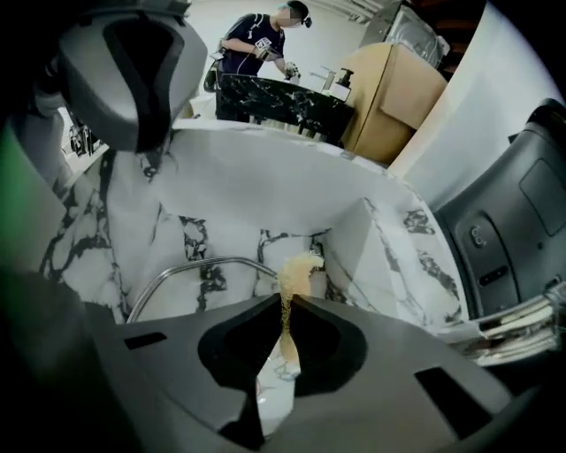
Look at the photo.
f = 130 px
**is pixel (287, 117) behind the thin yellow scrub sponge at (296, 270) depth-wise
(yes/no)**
Yes

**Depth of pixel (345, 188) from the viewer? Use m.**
0.165 meters

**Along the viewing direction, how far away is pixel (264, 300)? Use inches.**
3.7 inches

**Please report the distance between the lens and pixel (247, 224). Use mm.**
245 millimeters

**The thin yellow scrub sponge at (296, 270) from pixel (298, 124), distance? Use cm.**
58.5 centimeters

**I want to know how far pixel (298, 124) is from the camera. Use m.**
0.468 meters

